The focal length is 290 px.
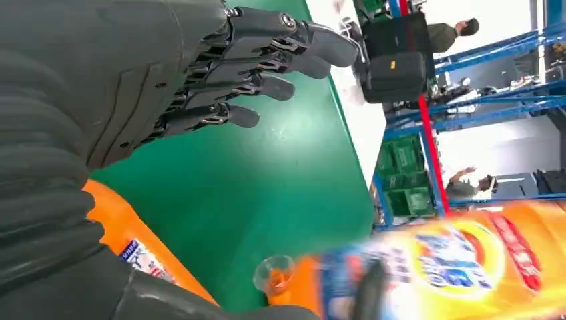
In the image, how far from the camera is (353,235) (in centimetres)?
72.1

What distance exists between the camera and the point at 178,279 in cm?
23.3

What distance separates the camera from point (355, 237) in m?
0.730

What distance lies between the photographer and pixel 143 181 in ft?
0.866

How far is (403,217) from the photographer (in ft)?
8.971

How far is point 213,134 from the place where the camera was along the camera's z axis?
0.355m

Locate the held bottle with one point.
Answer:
(454, 267)

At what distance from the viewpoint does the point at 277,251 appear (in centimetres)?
44.3
